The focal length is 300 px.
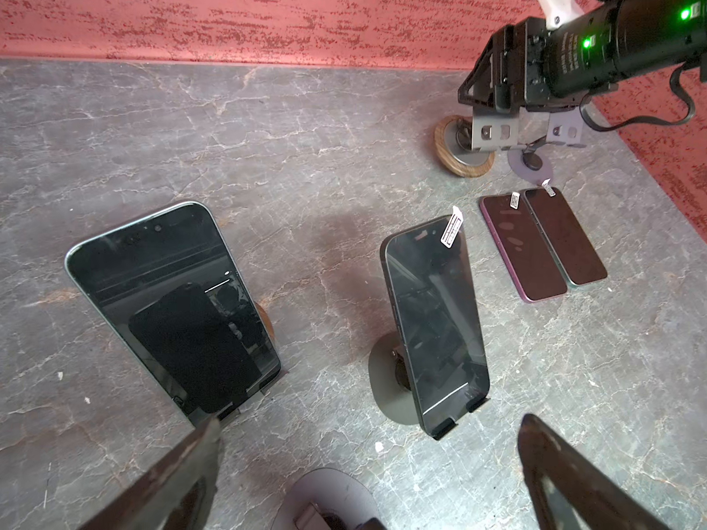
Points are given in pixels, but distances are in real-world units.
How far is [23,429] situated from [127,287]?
0.163 meters

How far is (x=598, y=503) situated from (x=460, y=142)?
1.347 feet

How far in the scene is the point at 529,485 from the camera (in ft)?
0.283

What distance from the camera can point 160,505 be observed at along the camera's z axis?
70mm

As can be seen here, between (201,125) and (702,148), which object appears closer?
(201,125)

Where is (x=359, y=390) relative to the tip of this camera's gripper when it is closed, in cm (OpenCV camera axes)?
(0.2, 5.9, 18.5)

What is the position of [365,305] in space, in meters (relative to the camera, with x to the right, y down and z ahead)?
(0.014, 0.040, 0.317)

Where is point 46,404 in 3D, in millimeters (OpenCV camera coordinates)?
(-229, 98, 239)

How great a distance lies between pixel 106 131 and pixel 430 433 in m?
0.442

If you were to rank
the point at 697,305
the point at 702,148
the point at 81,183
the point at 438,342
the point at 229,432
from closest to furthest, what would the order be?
the point at 438,342, the point at 229,432, the point at 81,183, the point at 697,305, the point at 702,148

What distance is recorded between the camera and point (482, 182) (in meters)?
0.432

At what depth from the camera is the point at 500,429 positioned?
0.285 m

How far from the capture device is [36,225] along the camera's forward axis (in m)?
0.295

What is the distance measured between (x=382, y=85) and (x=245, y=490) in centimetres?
52.3

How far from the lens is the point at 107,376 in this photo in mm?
253

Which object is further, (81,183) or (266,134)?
(266,134)

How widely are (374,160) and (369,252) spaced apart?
0.449 feet

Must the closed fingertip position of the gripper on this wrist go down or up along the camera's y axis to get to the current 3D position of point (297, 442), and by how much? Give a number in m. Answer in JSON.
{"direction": "down", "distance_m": 0.088}

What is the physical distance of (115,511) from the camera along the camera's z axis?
6.5 cm

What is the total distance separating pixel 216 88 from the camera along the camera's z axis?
0.414m

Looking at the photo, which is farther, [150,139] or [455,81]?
[455,81]

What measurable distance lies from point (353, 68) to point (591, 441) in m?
0.568

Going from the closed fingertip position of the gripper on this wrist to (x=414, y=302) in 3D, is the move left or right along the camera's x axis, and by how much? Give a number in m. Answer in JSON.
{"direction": "right", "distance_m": 0.038}

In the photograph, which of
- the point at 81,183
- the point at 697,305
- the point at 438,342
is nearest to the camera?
the point at 438,342

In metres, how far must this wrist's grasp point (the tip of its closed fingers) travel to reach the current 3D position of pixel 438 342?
0.134

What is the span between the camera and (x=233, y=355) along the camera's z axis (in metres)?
0.222

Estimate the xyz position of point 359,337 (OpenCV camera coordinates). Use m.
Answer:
(0.008, 0.068, 0.301)
